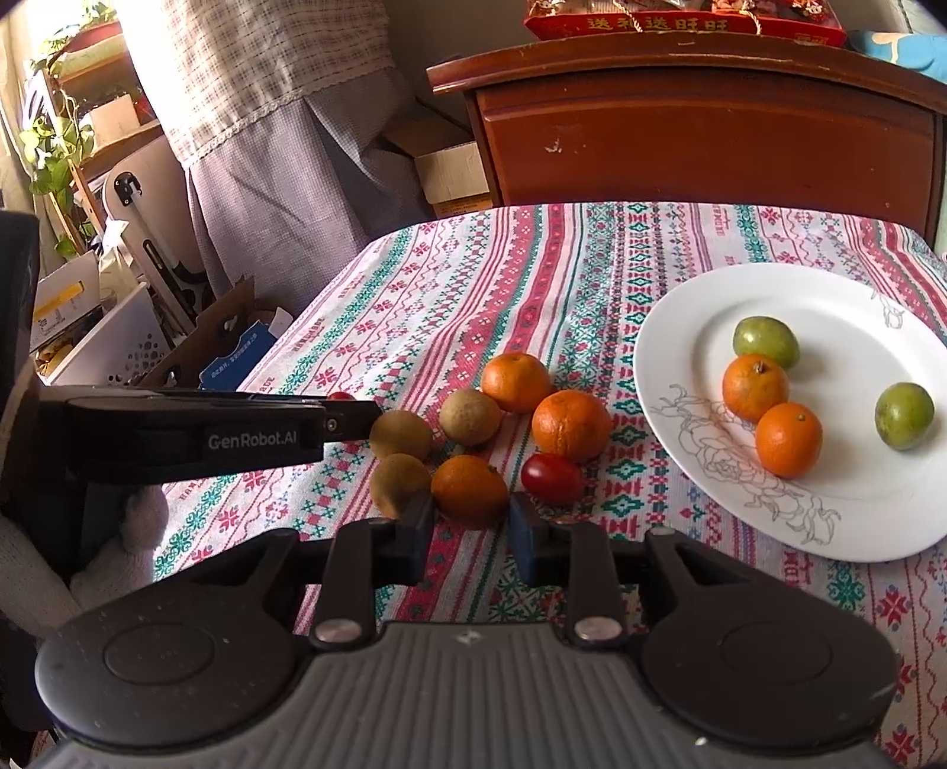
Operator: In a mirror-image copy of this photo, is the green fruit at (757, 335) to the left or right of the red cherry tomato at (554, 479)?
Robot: left
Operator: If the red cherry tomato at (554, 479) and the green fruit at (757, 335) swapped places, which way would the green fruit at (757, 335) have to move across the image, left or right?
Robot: left
